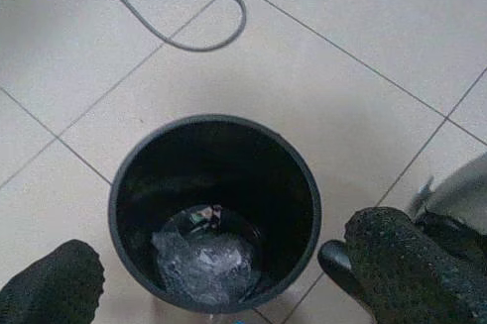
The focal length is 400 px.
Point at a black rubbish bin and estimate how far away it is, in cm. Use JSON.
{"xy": [205, 175], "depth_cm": 62.8}
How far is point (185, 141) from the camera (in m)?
0.53
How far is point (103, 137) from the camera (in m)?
0.78
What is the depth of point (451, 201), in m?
0.38
